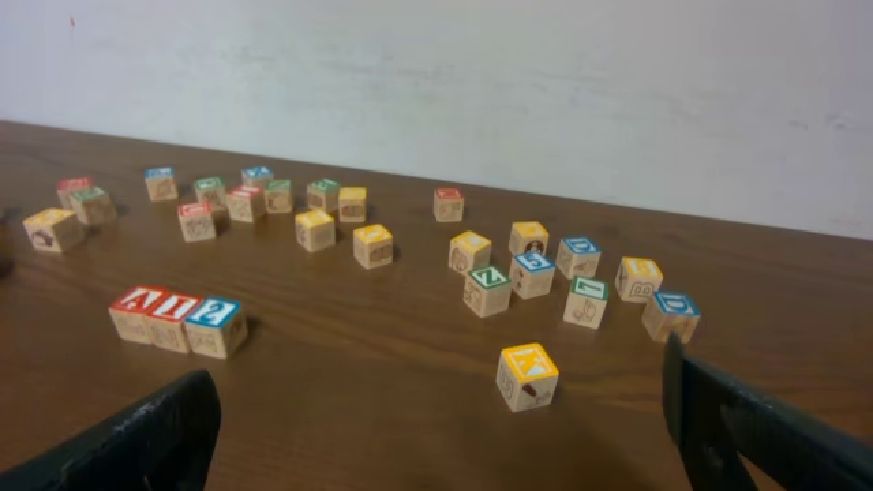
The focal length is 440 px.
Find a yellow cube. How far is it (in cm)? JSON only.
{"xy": [374, 239], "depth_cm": 42.3}
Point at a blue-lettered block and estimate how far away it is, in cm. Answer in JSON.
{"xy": [671, 314], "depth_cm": 35.3}
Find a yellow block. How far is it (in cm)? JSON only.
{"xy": [528, 360], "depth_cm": 29.9}
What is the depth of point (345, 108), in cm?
61.5
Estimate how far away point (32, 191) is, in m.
0.534
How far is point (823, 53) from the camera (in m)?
0.475
